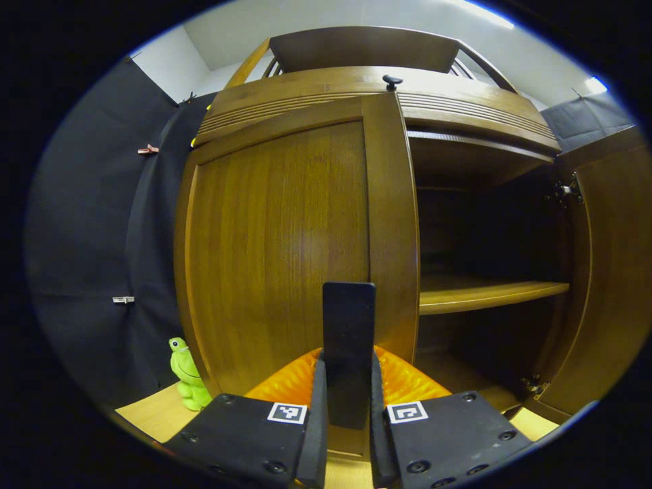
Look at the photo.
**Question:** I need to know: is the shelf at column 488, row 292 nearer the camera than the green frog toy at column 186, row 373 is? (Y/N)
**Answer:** Y

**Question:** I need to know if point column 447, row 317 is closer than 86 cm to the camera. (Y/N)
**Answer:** Y

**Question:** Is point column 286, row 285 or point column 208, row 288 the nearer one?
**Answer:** point column 286, row 285

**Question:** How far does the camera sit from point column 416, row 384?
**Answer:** 7.7 cm

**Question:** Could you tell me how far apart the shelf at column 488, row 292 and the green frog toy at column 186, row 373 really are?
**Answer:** 58.4 cm

